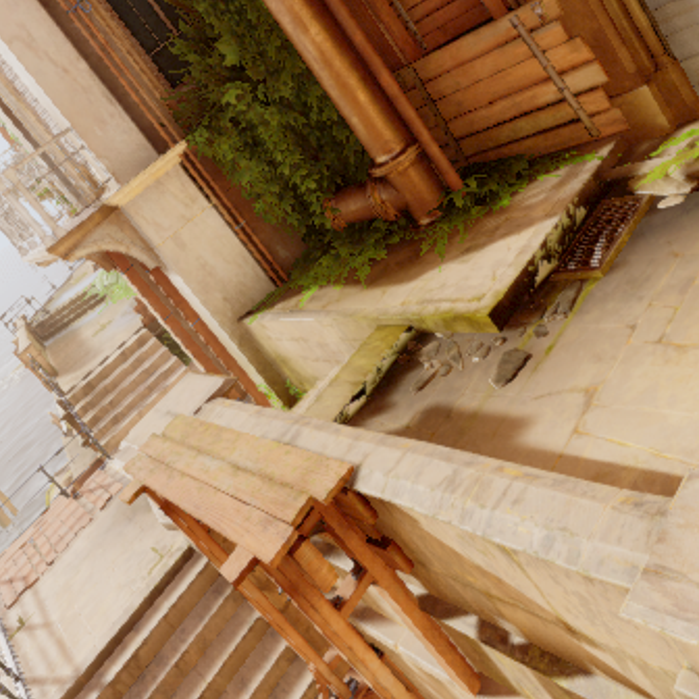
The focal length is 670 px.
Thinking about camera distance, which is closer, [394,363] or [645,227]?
[645,227]

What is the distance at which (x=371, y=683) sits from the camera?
154 inches

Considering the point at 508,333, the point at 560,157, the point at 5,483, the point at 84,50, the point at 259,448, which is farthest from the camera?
the point at 5,483

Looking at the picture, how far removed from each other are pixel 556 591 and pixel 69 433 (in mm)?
17045

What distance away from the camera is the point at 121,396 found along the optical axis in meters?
15.7

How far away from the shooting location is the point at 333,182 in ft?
28.8

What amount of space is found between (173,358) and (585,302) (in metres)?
12.0

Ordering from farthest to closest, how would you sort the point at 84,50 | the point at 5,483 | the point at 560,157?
the point at 5,483, the point at 84,50, the point at 560,157

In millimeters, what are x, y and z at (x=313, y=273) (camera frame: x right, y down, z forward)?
(-531, -1052, 8928)

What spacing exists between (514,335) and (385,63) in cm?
391

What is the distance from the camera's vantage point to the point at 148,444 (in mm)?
5211

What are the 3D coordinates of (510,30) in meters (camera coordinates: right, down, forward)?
(1.59, -3.21, 6.56)

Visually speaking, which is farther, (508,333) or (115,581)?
(115,581)

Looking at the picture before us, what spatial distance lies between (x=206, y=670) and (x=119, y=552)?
117 inches

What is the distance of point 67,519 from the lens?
43.8 feet

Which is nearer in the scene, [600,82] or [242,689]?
[600,82]

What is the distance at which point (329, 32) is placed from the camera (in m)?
6.85

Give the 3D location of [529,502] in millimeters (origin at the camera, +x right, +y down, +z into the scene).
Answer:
(639, 541, 2741)

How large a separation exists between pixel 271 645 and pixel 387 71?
23.9 ft

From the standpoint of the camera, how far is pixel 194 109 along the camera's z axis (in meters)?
8.53

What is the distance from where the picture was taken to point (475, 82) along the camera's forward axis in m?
7.25

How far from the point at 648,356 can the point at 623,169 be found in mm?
2610

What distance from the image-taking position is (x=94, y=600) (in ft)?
34.7
